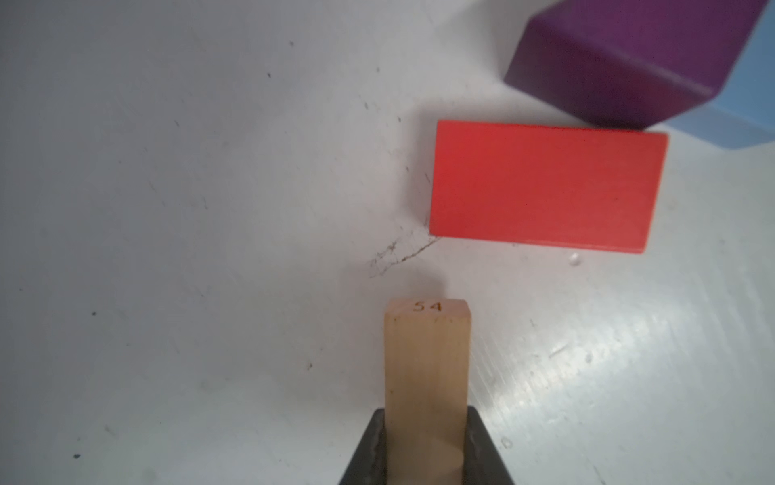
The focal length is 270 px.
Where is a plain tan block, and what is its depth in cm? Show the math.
Position in the image: (424, 362)
Opposite edges: (385, 391), (467, 391)
Span in pixels = 467 − 385 = 82 px
True span ≈ 2.2 cm
Depth = focal length × true span ÷ span in pixels = 270 × 2.2 ÷ 82 = 7.2 cm
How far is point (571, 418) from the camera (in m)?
0.095
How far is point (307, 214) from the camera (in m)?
0.095
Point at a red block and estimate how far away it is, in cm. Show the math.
Position in the image: (545, 186)
Opposite edges: (434, 175), (656, 193)
Span in pixels = √((656 − 434)² + (193 − 175)²) = 223 px
True span ≈ 5.7 cm
Depth = focal length × true span ÷ span in pixels = 270 × 5.7 ÷ 223 = 6.9 cm
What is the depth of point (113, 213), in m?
0.103
